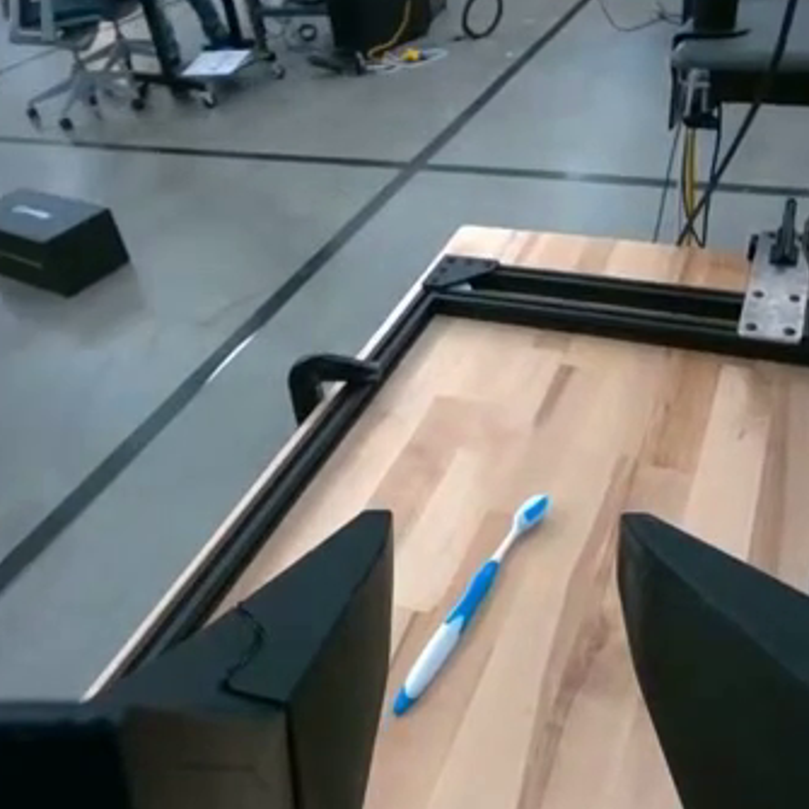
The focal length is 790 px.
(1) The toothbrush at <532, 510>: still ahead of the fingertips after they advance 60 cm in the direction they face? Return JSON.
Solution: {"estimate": false}
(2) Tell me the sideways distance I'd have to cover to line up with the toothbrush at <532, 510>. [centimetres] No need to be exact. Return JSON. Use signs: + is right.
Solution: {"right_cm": 6}
